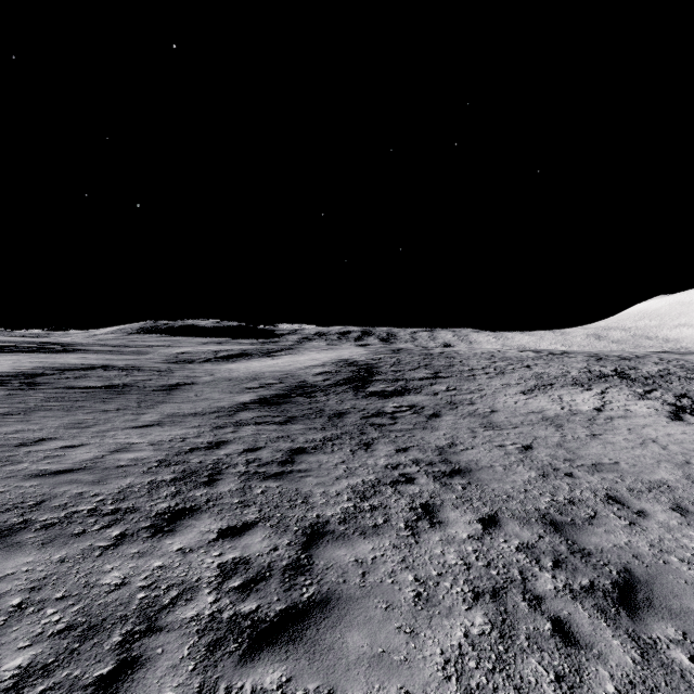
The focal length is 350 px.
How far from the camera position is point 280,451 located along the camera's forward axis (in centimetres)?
909

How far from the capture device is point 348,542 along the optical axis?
4945 mm

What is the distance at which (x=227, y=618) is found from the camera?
340 cm

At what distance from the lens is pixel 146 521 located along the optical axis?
201 inches

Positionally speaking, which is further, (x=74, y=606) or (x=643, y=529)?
(x=643, y=529)

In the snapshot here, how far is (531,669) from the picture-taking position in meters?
3.08

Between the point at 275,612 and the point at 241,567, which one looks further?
the point at 241,567

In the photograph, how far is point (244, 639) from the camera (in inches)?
125

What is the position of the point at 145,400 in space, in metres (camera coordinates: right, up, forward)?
(-8.38, -2.24, 14.46)

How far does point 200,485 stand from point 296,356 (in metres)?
32.4

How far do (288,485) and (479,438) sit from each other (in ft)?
23.9

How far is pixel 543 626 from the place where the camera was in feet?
11.8

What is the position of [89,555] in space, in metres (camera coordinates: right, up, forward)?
(-3.12, -2.53, 4.20)

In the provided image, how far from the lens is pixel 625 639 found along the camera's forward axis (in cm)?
351

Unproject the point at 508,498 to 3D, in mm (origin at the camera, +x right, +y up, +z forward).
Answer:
(3221, -3026, 6941)

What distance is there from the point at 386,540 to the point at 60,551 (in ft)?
13.7

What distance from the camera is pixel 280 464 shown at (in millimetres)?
8078

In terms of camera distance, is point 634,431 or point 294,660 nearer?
point 294,660

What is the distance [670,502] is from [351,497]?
6477 millimetres

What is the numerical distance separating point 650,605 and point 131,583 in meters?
5.90

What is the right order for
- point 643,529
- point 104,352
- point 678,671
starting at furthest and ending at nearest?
point 104,352 → point 643,529 → point 678,671

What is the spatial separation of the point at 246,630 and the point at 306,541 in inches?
65.3

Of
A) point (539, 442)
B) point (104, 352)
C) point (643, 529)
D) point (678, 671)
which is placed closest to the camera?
point (678, 671)
